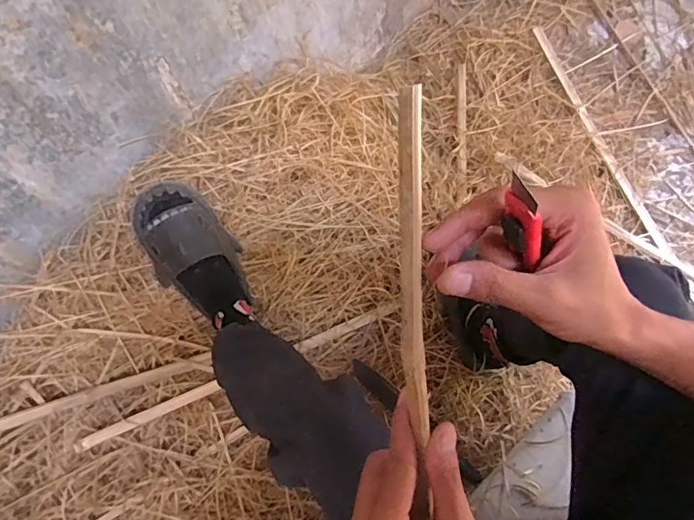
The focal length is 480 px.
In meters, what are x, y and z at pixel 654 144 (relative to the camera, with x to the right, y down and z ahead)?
(0.694, -0.260, 1.031)

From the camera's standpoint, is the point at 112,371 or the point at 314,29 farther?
the point at 314,29

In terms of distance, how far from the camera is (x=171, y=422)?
2.850 ft

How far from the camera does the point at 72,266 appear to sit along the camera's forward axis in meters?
0.871

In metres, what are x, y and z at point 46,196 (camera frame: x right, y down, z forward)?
(-0.464, -0.096, 0.808)

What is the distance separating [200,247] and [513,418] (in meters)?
0.620

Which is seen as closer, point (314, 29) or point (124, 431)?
point (124, 431)

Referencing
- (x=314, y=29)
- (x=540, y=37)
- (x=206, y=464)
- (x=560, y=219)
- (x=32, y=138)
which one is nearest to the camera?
(x=560, y=219)

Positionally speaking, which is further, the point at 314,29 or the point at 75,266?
the point at 314,29

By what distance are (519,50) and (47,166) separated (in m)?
1.005

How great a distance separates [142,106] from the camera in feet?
2.731

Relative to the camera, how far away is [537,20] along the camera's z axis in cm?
117.9

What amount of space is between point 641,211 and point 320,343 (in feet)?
2.351

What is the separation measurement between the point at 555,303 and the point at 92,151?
786mm

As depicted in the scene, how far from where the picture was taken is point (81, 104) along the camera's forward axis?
765 mm

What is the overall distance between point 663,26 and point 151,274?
4.237 ft

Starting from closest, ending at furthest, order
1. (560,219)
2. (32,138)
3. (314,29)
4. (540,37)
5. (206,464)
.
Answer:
1. (560,219)
2. (32,138)
3. (206,464)
4. (314,29)
5. (540,37)

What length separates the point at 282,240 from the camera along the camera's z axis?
94.7 centimetres

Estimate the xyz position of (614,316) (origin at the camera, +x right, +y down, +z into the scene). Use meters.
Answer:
(0.162, 0.034, 0.274)

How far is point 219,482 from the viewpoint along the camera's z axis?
822 millimetres

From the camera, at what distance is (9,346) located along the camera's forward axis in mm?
867

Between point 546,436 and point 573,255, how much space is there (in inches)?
19.55

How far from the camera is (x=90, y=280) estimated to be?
87.5 cm
